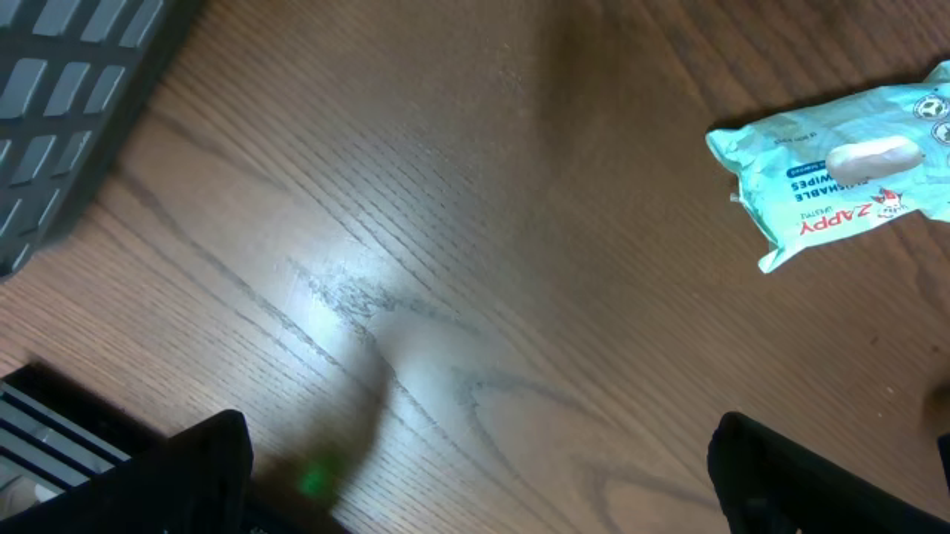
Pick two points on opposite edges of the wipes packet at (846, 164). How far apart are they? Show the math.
Real size ≈ 6.9 cm
Opposite edges: (828, 102), (866, 229)
Size in pixels = √((866 − 828)² + (229 − 102)²) = 133 px
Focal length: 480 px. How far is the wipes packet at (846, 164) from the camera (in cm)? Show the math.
Depth = focal length × real size ÷ size in pixels = 480 × 6.9 ÷ 133 = 24.9 cm
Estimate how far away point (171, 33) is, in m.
0.25
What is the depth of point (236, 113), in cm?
27.0
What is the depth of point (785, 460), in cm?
7.3
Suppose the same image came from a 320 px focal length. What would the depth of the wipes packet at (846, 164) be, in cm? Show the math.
Depth = focal length × real size ÷ size in pixels = 320 × 6.9 ÷ 133 = 16.6 cm
